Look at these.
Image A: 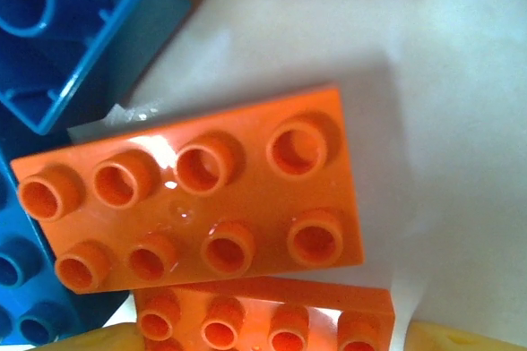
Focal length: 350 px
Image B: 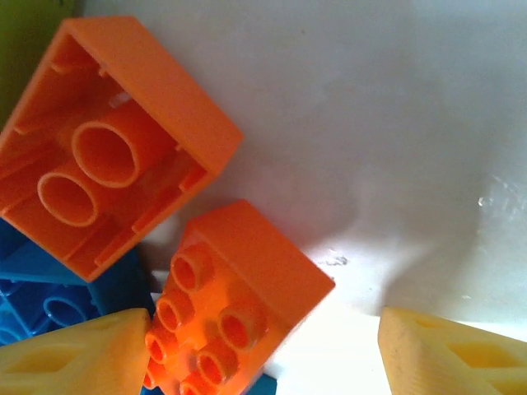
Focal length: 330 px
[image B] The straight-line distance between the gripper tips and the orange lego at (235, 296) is 0.028m.
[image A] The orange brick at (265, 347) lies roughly 0.008m from the fingertips.
